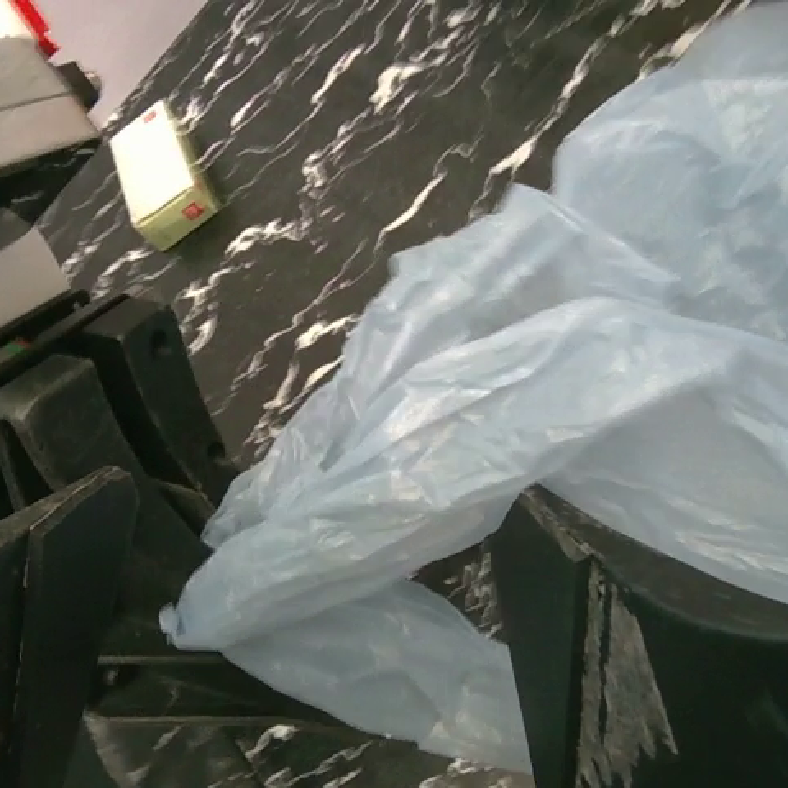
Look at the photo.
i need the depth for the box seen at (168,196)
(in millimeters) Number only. 508
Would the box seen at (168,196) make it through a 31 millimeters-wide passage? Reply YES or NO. NO
